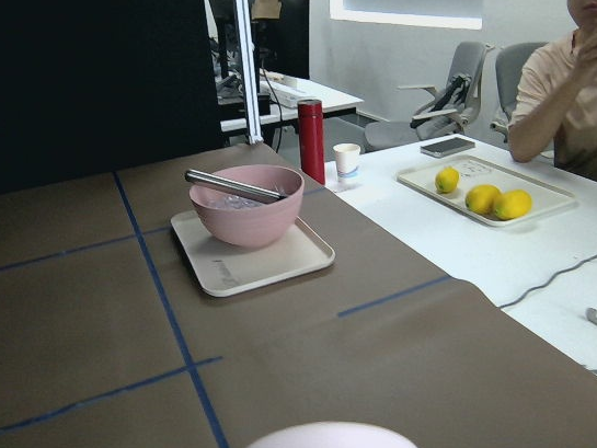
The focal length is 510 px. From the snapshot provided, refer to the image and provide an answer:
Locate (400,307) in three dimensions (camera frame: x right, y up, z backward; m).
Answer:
(0.140, -0.115, -0.702)

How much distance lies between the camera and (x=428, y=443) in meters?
0.502

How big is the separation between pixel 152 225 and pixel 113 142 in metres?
0.385

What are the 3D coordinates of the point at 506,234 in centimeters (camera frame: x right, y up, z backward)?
(43.0, -2.3, -105.7)

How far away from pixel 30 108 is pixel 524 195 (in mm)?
1122

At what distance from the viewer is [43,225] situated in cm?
102.0

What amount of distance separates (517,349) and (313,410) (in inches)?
10.20

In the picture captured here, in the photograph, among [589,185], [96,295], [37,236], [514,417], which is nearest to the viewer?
[514,417]

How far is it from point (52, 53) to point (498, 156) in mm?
1190

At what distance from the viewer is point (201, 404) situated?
1.850 ft

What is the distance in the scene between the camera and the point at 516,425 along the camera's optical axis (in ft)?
1.689

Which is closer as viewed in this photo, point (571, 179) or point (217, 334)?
point (217, 334)

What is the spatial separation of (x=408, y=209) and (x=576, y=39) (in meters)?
0.588

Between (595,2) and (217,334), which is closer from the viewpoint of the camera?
(217,334)

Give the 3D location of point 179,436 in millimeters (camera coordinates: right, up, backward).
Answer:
(-125, -222, -527)

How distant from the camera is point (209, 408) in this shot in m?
0.559

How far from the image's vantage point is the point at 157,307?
2.416 feet

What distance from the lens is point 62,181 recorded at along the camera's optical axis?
4.061 ft

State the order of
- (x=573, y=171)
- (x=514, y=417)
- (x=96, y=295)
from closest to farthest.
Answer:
1. (x=514, y=417)
2. (x=96, y=295)
3. (x=573, y=171)

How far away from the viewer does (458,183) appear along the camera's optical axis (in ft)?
4.103

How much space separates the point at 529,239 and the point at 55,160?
1.086m

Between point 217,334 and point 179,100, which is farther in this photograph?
point 179,100

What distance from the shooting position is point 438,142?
1.595 metres
